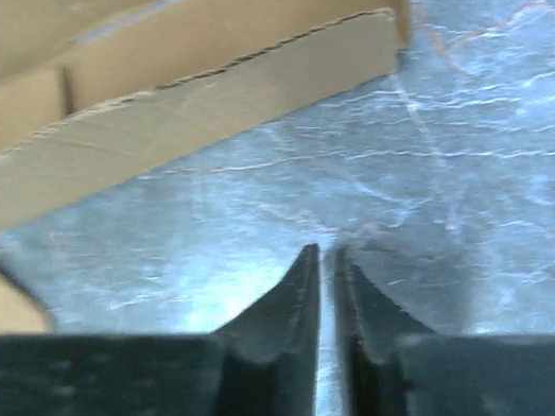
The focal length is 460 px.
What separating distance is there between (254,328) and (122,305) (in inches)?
4.54

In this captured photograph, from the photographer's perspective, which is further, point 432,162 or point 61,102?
point 61,102

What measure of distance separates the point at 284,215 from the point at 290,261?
0.017 meters

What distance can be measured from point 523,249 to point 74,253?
16.7 cm

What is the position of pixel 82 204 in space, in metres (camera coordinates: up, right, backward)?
(0.002, -0.077, -0.192)

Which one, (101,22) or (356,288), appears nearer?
(356,288)

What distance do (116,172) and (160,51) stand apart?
0.176ft

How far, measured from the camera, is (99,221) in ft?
0.621

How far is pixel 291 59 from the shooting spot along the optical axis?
0.420 ft

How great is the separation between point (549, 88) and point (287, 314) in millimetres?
122

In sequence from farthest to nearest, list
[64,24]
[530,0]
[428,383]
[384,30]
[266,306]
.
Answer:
[64,24], [530,0], [384,30], [266,306], [428,383]

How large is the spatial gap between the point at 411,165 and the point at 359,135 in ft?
0.070

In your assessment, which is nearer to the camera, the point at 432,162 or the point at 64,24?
the point at 432,162

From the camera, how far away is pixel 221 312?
0.560 ft

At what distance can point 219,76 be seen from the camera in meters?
0.126

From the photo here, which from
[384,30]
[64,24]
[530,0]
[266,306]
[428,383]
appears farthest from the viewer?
[64,24]

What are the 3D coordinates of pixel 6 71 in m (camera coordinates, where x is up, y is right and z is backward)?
(0.057, -0.112, -0.204)

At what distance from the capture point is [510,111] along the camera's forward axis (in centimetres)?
14.7

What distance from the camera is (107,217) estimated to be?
0.188m

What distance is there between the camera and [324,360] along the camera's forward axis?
15.8 centimetres

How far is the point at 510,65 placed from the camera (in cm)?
14.8

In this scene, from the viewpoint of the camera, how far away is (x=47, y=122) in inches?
7.74

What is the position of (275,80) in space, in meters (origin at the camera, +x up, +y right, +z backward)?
(0.038, 0.000, -0.137)
